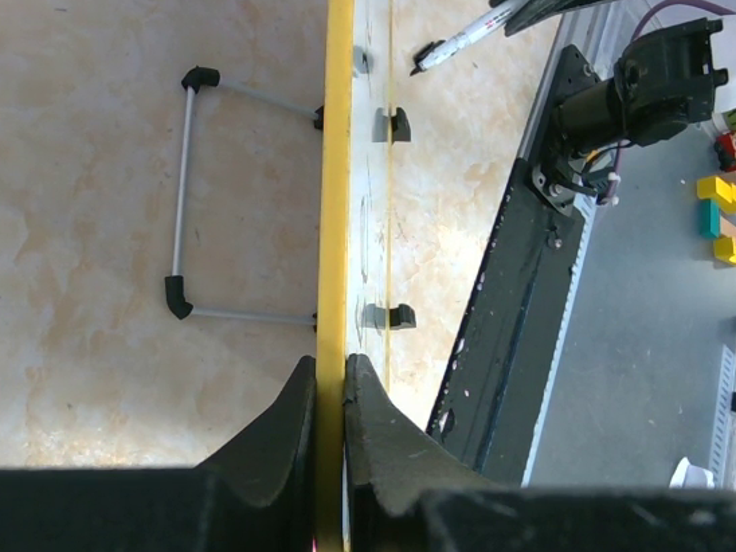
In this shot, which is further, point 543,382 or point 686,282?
point 686,282

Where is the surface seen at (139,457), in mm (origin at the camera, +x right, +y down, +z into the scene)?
(-127, 100, 309)

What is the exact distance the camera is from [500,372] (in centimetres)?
51.5

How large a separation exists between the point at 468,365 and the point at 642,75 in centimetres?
29.4

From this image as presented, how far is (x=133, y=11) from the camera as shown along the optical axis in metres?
0.343

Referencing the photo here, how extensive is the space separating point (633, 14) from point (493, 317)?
0.523m

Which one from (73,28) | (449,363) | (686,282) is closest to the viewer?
(73,28)

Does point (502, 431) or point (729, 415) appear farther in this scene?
point (729, 415)

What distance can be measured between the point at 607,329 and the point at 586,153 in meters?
0.188

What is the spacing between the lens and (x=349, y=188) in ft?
0.420

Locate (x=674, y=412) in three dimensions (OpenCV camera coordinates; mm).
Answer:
(369, 166, 713)

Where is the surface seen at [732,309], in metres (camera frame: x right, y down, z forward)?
(0.530, 0.050, 0.870)

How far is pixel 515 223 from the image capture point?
558 mm

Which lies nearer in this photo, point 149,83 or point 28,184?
point 28,184

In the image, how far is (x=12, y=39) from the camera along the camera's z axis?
0.297 m

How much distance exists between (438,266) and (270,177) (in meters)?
0.167

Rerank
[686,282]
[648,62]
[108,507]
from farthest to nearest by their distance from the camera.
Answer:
[686,282] > [648,62] > [108,507]

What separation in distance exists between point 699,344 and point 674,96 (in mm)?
410

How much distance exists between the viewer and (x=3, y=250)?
0.921ft

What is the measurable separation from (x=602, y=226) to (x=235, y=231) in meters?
0.452

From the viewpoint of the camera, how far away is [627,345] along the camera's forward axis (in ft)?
2.168

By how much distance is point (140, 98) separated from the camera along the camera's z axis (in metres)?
0.339

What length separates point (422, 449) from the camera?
0.086 metres
